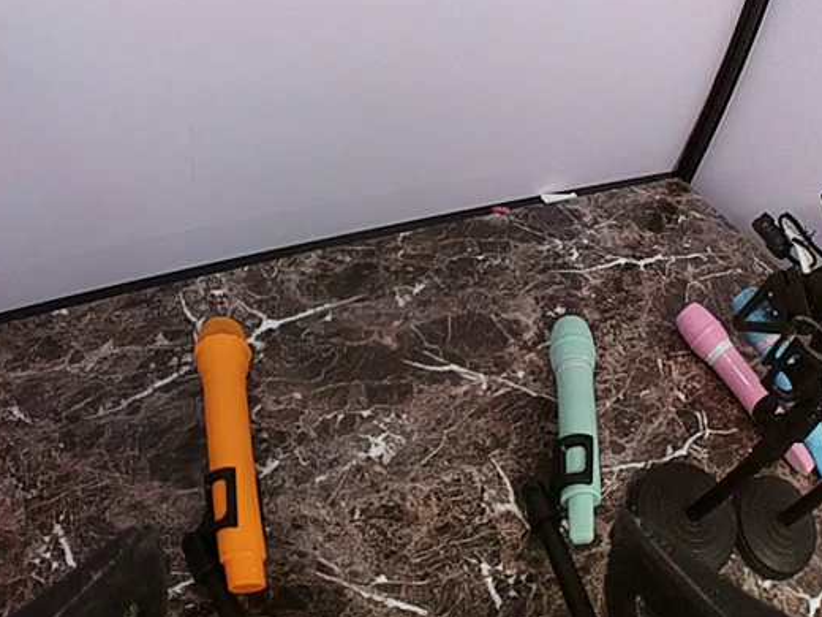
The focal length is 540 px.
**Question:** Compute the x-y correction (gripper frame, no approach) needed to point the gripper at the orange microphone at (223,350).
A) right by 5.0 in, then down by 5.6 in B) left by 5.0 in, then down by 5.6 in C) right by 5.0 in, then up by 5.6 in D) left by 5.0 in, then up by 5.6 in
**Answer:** B)

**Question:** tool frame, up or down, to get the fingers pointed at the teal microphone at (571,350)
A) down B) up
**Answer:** A)

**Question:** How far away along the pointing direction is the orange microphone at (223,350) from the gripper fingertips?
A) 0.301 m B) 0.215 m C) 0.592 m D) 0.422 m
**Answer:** A)

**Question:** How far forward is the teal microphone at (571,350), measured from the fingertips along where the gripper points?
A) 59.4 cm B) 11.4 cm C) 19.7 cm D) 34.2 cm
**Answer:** D)

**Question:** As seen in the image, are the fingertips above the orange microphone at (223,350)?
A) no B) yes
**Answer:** A)

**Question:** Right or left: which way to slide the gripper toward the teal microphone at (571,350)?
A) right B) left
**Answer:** A)

